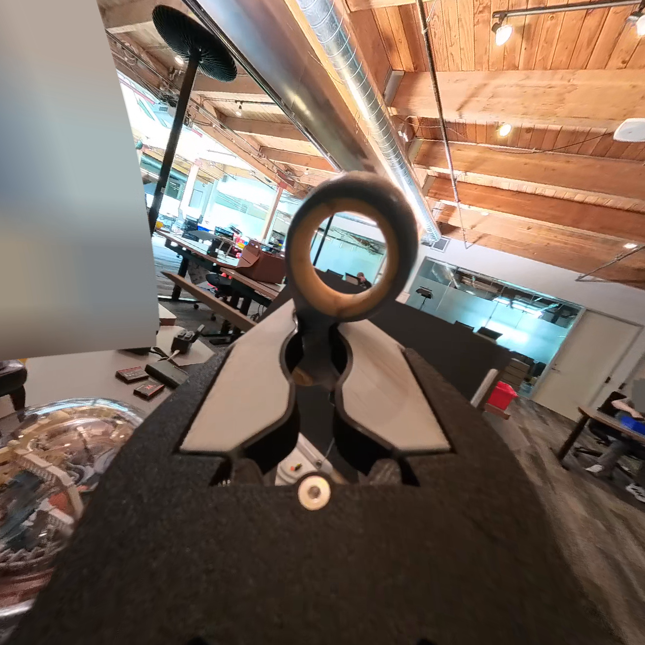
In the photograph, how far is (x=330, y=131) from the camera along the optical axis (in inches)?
131.69

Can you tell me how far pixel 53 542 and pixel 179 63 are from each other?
6829 mm

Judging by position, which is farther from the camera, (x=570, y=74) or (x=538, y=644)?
(x=570, y=74)

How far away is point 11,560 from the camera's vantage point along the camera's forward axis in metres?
0.21

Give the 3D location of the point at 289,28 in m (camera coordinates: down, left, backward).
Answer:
(-2.554, 0.285, -2.352)

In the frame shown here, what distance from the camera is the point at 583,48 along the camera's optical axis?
7.091 ft

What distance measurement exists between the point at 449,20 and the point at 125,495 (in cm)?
368.5

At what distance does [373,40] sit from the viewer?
2.72m

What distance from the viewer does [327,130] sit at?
333.0cm

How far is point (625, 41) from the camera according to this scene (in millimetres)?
2013

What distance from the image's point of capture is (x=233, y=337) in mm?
2864

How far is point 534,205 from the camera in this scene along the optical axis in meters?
4.43

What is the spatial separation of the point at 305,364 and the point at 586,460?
526.1 cm

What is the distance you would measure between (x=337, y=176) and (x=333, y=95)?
3.89 m

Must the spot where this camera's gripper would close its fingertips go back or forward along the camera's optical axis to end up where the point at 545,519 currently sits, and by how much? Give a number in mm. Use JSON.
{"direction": "back", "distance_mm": 100}

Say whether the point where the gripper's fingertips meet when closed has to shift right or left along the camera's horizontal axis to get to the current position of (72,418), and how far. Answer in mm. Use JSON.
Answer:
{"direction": "left", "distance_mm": 273}

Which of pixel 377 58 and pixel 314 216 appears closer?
pixel 314 216

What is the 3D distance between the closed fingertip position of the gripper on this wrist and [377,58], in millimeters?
3917

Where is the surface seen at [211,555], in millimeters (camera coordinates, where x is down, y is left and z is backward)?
(38, 18, -44)

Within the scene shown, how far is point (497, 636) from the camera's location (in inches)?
1.46

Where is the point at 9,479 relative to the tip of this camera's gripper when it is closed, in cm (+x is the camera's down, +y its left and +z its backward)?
(15.1, 27.2, -8.3)

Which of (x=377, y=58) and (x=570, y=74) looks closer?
(x=570, y=74)

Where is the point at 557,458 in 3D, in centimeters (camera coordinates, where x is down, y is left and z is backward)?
(167.2, -288.1, -332.2)

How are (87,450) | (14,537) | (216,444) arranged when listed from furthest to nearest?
(87,450)
(14,537)
(216,444)

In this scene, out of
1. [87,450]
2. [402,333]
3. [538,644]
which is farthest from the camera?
[402,333]

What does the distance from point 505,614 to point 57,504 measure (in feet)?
1.18
